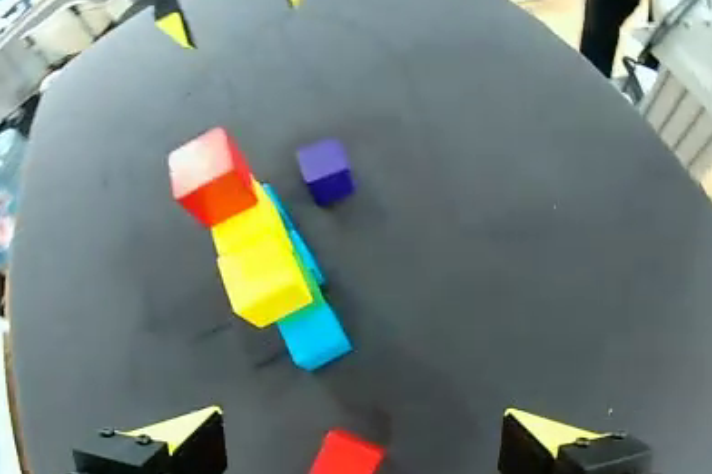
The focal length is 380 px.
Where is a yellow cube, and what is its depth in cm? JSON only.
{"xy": [264, 280], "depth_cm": 16.2}
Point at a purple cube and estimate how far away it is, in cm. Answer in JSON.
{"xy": [326, 167], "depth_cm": 25.1}
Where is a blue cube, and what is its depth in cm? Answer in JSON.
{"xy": [316, 340], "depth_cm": 21.1}
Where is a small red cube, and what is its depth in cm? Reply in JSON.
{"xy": [346, 465], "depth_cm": 18.5}
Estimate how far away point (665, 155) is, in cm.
25.2
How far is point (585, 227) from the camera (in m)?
0.242
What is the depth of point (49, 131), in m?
0.404
